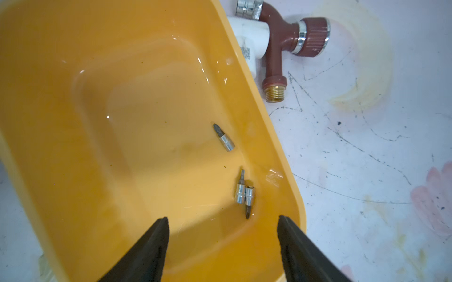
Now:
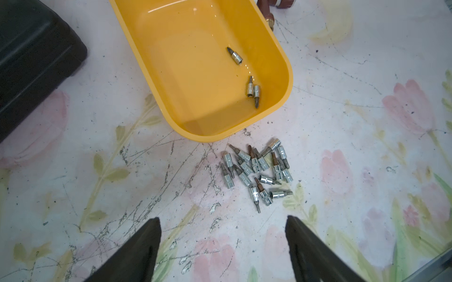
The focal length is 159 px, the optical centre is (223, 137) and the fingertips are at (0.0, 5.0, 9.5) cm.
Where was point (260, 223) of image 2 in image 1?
out of view
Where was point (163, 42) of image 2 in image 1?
[115, 115]
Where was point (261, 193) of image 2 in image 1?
out of view
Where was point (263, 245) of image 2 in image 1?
out of view
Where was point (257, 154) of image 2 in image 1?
out of view
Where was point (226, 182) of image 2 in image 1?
out of view
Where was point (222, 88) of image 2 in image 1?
[201, 190]
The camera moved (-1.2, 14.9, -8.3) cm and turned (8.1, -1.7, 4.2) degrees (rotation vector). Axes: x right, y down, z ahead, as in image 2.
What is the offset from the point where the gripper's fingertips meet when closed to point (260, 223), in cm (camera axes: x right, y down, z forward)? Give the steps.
Match in image 1: out of view, so can't triangulate
Depth by eye ≈ 21.9 cm
Right of the camera ≈ 5.1 cm
Down from the camera ≈ 11.2 cm
Offset = (right, down, depth) - fingertips = (5.1, 11.2, 21.9) - (0.0, 5.0, 9.5) = (5.1, 6.2, 12.4) cm
Between the fingers? no
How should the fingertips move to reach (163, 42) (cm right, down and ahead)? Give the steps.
Match in image 1: (115, 115)
Lens distortion: small
Corrected for the turn = (115, 115) rotated by (-8.1, 1.7, -4.2) degrees = (122, 145)
Shift in y = 145 - 42 = 103 px
Pixels from centre = 145 - 137 = 8 px
Depth = (focal length · move down - pixels from centre · move ahead) / shift = (159 · 14.9 - 8 · (-8.3)) / 103 = (2369.1 - (-66.4)) / 103 = 2435.5 / 103 = 23.6 cm
Right of the camera ≈ -8.9 cm
Down from the camera ≈ -13.1 cm
Offset = (right, down, depth) - fingertips = (-8.9, -13.1, 23.6) - (0.0, 5.0, 9.5) = (-8.9, -18.1, 14.1) cm
Between the fingers? no
